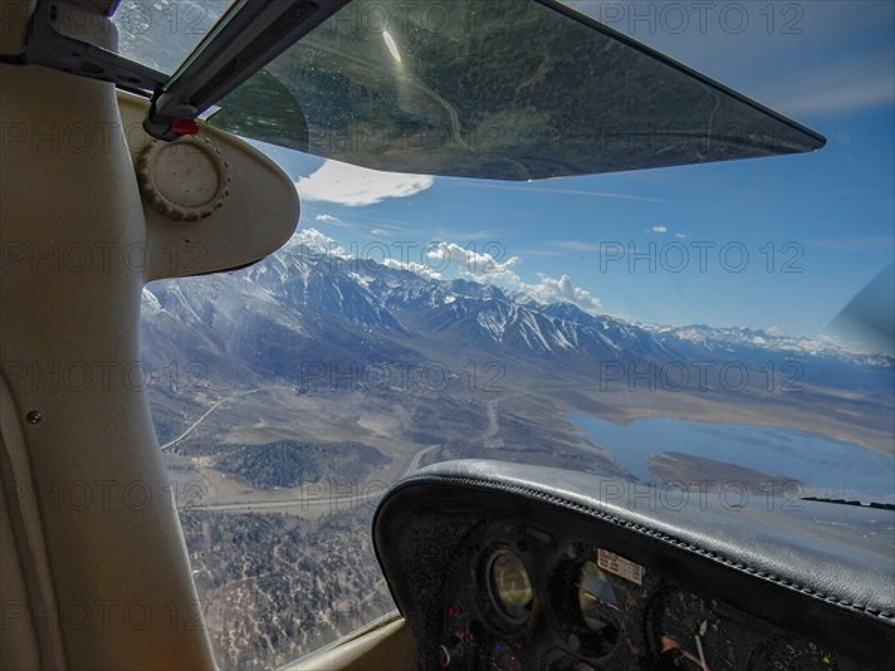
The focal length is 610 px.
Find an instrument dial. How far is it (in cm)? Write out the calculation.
Pixel: (509, 585)
Edge pixels: (500, 549), (519, 622)
Size in the image = √((519 - 500)² + (622 - 549)²) = 75 px
Physical size ≈ 7.2 cm
Distance = focal length × physical size / size in the image = 610 × 7.2 / 75 = 58.6 cm
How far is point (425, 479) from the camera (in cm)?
55.2
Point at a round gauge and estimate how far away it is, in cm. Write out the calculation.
Pixel: (597, 601)
Edge pixels: (586, 561), (609, 641)
Size in the image = √((609 - 586)² + (641 - 561)²) = 83 px
Physical size ≈ 7.0 cm
Distance = focal length × physical size / size in the image = 610 × 7.0 / 83 = 51.4 cm
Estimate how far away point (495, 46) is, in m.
0.682
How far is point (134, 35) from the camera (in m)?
0.594
